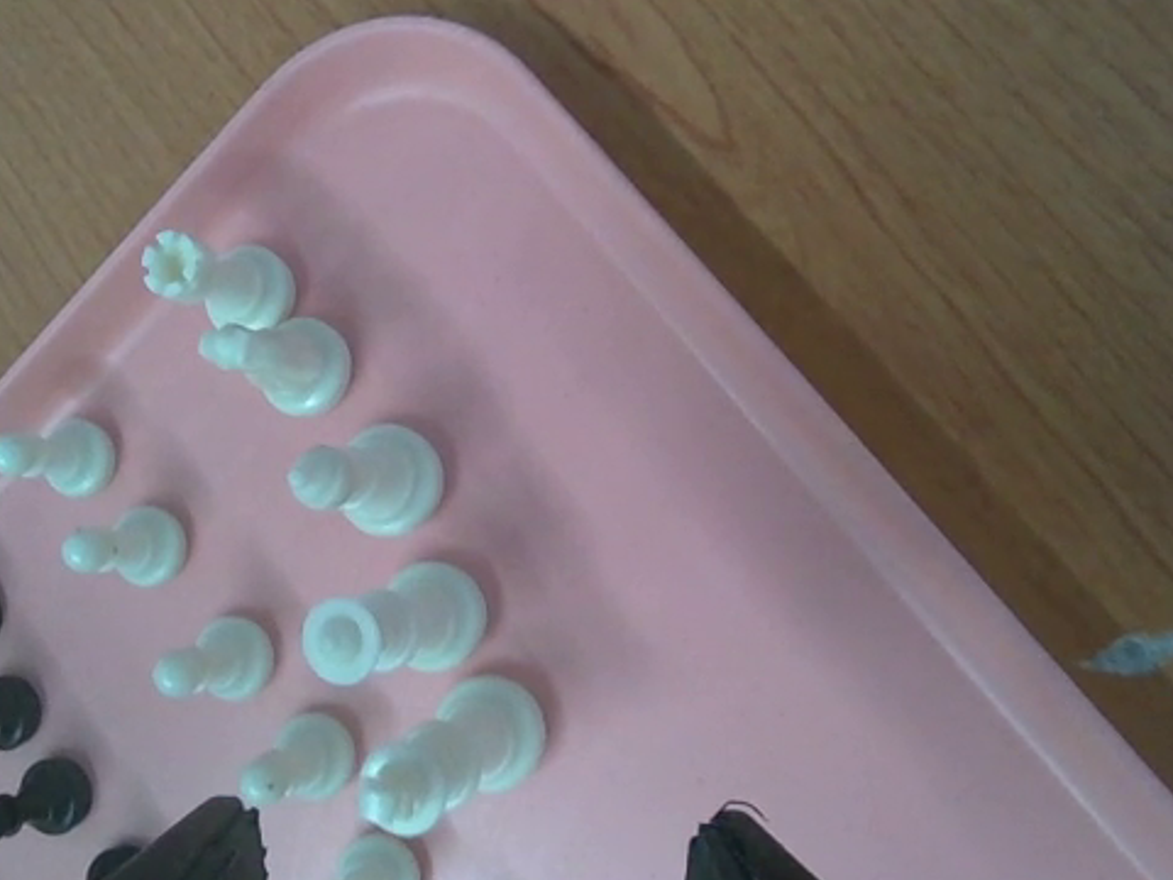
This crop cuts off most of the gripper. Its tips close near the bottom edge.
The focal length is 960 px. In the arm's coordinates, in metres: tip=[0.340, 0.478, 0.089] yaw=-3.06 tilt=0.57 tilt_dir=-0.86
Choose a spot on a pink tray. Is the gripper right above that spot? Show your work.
Pink tray: pixel (734, 617)
Where the gripper would land: (630, 726)
Gap right in the picture ≈ 0.017 m
Gap up in the picture ≈ 0.020 m
Picture right, in the arm's axes = (cos(yaw), sin(yaw)) = (cos(-3.06), sin(-3.06)) = (-0.997, -0.082)
Picture up, in the arm's axes = (-sin(yaw), cos(yaw)) = (0.082, -0.997)
Move = gap right × picture right + gap up × picture up = 0.017 × (-0.997, -0.082) + 0.020 × (0.082, -0.997) = (-0.015, -0.021) m
Target = tip + move = (0.340, 0.478) + (-0.015, -0.021) = (0.325, 0.457) m
Length of the move = √((-0.015)² + (-0.021)²) = 0.026 m
Lined up (within 0.02 m)? 0.026 ≥ 0.02, so no
